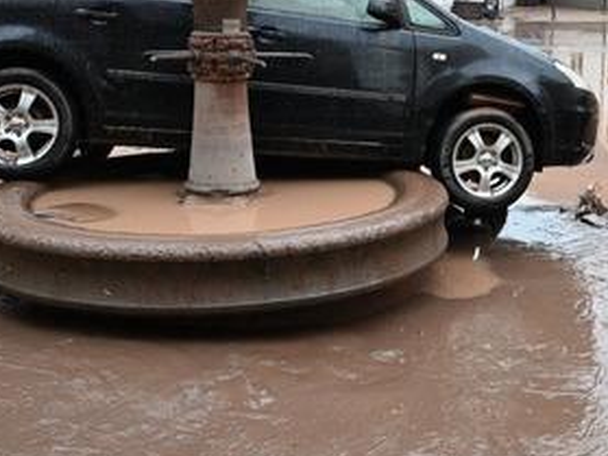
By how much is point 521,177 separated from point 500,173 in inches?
5.8

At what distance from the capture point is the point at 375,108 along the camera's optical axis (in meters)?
7.07

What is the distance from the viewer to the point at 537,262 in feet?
23.2

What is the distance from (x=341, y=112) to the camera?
7053mm

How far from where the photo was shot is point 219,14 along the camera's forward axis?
638cm

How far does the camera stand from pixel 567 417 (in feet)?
15.2

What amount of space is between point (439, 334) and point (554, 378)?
784 mm

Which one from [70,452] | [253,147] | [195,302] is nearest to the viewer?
[70,452]

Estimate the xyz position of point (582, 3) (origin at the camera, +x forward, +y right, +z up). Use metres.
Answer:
(51.79, 13.41, 10.80)

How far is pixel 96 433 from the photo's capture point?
4.59 metres

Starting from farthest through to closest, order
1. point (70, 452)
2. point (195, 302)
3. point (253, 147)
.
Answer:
1. point (253, 147)
2. point (195, 302)
3. point (70, 452)

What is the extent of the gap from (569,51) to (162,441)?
22465 millimetres

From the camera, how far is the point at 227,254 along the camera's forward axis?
212 inches

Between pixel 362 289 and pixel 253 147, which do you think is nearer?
pixel 362 289

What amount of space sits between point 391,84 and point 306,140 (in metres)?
0.65

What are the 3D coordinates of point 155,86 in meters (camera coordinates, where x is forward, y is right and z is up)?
(6.97, -0.91, 0.88)

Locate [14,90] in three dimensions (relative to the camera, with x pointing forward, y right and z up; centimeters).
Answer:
(694, -175, 84)

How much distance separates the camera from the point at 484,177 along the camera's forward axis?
7.20 metres

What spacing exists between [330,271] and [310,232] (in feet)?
0.72

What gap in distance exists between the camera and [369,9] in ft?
23.0

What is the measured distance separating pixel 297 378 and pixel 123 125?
2.58 m

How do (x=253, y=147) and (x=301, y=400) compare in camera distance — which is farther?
(x=253, y=147)

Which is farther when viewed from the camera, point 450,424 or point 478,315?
point 478,315
